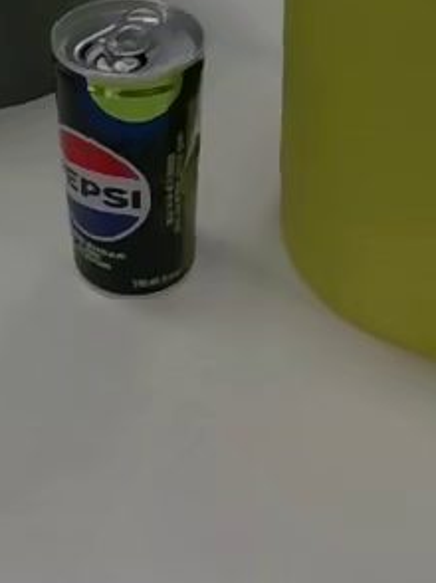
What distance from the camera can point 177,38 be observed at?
0.26 metres

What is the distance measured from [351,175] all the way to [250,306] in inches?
2.99

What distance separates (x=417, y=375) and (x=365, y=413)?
28 mm

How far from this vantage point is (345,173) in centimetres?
26.8

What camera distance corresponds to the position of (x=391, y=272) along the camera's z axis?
28.2 cm

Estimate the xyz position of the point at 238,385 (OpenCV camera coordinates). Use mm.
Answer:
(7, 35, 290)

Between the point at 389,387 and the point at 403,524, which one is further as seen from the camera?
the point at 389,387

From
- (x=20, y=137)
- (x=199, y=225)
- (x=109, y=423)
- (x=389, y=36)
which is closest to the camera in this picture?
(x=389, y=36)

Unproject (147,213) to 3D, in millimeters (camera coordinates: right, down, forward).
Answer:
(-26, -29, 285)

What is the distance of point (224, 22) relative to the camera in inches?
18.79

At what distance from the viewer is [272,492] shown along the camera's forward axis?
26.0 centimetres

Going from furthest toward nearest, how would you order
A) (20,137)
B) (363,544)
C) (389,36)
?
(20,137) → (363,544) → (389,36)

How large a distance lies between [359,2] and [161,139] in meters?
0.08

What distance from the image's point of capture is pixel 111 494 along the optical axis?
0.25m

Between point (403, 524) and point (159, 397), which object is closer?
point (403, 524)

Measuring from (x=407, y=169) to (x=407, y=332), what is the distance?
0.246ft

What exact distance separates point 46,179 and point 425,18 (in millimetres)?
210

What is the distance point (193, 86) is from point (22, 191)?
0.13 metres

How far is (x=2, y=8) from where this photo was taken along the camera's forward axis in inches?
14.59

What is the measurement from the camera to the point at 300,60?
0.27m

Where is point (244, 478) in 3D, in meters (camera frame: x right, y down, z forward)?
(0.009, 0.063, 0.262)

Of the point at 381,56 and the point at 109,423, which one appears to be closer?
the point at 381,56

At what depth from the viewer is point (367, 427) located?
0.28 meters
